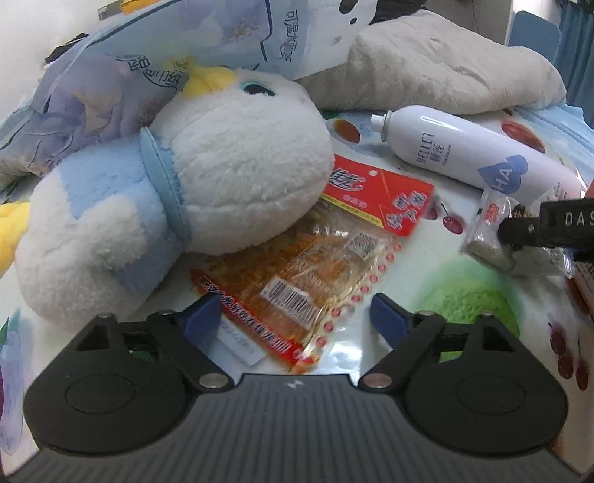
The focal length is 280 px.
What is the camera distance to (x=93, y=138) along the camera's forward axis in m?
0.126

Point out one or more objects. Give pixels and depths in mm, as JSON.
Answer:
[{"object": "grey folded cloth", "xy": [446, 63], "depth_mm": 325}, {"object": "plush toy", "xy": [178, 197], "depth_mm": 123}, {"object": "blue printed bag", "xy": [156, 67], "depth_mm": 124}, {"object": "white spray bottle", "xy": [464, 152], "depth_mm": 202}]

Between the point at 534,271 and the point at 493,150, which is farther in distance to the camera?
the point at 493,150

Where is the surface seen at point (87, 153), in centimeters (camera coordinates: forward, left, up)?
(11.1, 11.0, 4.2)

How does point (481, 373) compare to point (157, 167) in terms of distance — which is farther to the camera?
point (157, 167)

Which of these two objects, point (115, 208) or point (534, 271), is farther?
point (534, 271)

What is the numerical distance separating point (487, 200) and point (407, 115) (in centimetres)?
10.2

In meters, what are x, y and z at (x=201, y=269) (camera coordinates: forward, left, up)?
(0.168, 0.060, -0.022)

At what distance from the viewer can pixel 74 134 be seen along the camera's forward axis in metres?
0.117

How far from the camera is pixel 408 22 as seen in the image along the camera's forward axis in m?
0.406

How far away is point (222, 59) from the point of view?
0.463 ft

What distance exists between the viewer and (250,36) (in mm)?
134

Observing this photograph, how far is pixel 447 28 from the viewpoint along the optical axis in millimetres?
439

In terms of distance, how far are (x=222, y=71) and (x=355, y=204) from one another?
127 millimetres

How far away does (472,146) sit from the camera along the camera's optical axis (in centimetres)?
19.8

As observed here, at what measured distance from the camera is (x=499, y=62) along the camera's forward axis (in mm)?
318

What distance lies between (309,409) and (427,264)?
0.153 meters

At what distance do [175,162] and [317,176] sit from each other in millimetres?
75
